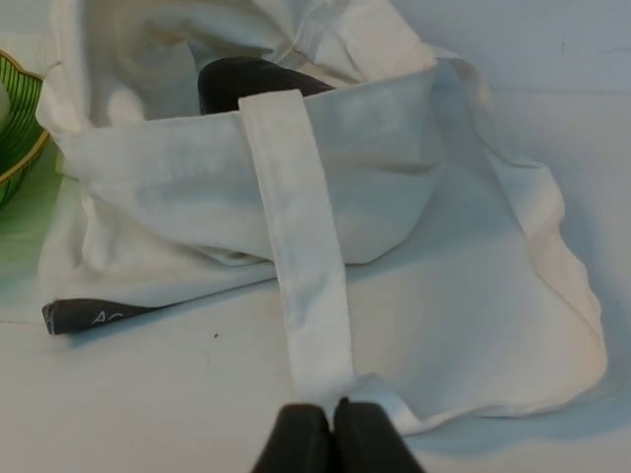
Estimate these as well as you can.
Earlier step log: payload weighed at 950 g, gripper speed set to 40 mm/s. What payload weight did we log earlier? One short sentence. The payload was logged at 950 g.
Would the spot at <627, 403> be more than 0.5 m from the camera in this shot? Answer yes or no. No
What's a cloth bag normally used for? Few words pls Carrying personal items or shopping
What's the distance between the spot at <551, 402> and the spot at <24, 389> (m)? Straight line: 0.194 m.
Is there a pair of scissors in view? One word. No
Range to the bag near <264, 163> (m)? Depth: 0.326 m.
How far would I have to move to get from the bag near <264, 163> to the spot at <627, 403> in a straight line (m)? Around 0.163 m, point to point.
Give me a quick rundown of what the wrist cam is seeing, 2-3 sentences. A pale, crumpled fabric item with a long strap lies on a white surface, with something dark partly tucked inside it. A green object with a ribbed look is partly visible at the left edge. The dark tips of the gripper show at the bottom.
